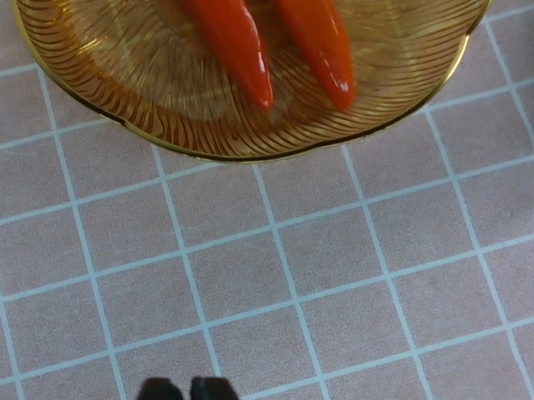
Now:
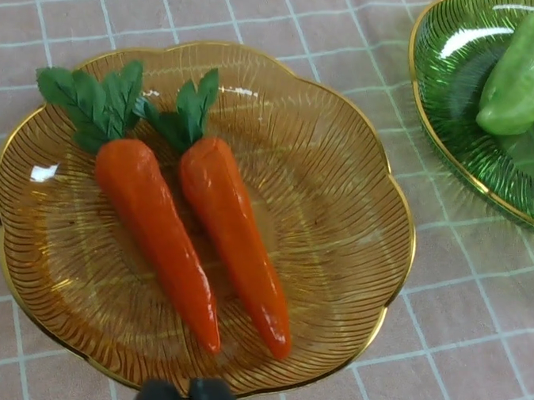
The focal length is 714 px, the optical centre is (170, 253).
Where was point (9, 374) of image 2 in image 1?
[44, 149]
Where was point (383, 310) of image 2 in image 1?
[462, 41]
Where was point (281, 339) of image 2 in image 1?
[343, 86]
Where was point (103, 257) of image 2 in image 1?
[133, 9]
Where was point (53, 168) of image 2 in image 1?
out of view
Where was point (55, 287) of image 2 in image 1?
[82, 48]
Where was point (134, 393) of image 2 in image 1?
[181, 159]
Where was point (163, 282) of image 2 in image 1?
[204, 31]
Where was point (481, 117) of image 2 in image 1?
out of view
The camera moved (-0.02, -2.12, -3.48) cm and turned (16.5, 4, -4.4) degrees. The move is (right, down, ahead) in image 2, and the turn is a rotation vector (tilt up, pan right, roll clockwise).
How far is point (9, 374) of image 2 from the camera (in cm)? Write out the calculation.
Same point in image 1: (44, 149)
Lens distortion: small
Without the rotation = (44, 149) rotated by (-16.5, -4, 4.4) degrees = (-8, 344)
Parallax in y = 344 - 374 = -30 px
Pixels from centre = 344 - 253 = 91 px
Depth = (focal length * move down - pixels from centre * move ahead) / parallax = (714 * (-2.12) - 91 * (-3.48)) / (-30) = (-1513.68 - (-316.68)) / (-30) = -1197 / (-30) = 39.9 cm
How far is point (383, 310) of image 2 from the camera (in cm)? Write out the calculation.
Same point in image 1: (462, 41)
Lens distortion: small
Without the rotation = (462, 41) rotated by (-16.5, -4, 4.4) degrees = (402, 274)
Parallax in y = 274 - 310 = -36 px
Pixels from centre = 274 - 253 = 21 px
Depth = (focal length * move down - pixels from centre * move ahead) / parallax = (714 * (-2.12) - 21 * (-3.48)) / (-36) = (-1513.68 - (-73.08)) / (-36) = -1440.6 / (-36) = 40.0 cm
